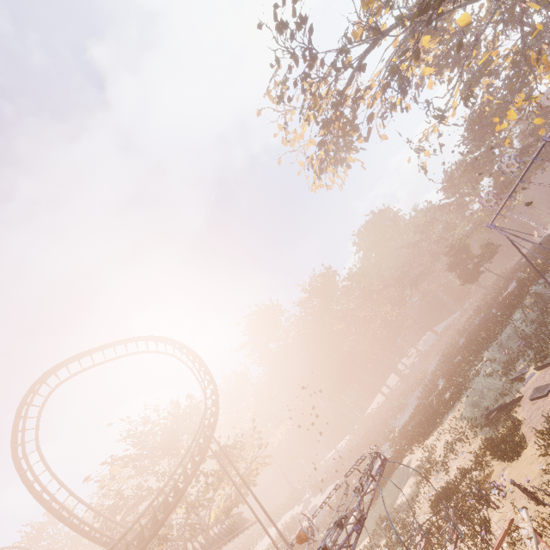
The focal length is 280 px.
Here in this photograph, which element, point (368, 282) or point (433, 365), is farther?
point (368, 282)

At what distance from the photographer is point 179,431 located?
26016mm

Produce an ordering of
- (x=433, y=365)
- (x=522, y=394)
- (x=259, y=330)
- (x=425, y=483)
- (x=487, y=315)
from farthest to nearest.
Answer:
(x=259, y=330) → (x=433, y=365) → (x=487, y=315) → (x=425, y=483) → (x=522, y=394)

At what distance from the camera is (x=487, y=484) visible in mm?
10125

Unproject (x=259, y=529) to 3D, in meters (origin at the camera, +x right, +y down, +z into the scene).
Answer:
(-2.92, 46.73, 50.44)

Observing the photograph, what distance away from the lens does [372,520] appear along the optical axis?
19.2 metres

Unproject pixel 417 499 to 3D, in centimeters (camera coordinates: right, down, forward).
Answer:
(802, 1267, 1550)

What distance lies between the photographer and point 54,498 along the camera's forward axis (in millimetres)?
17906

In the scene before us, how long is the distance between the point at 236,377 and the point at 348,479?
33.4 meters

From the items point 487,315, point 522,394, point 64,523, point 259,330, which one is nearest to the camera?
point 522,394

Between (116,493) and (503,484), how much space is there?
2812 cm

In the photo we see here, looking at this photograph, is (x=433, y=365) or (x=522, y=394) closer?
(x=522, y=394)

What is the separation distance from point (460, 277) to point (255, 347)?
5105 centimetres

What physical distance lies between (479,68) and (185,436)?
56.9 m

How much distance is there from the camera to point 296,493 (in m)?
49.1

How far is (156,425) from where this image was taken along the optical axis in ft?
88.4

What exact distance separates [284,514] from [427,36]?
6642cm

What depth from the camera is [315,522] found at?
102 feet

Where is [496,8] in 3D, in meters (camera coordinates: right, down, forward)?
(15.31, -18.47, 19.03)

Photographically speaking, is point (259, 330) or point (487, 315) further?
point (259, 330)

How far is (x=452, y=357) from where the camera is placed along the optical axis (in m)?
36.7

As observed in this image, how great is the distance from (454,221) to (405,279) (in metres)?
15.3

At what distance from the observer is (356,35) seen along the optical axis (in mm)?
18109
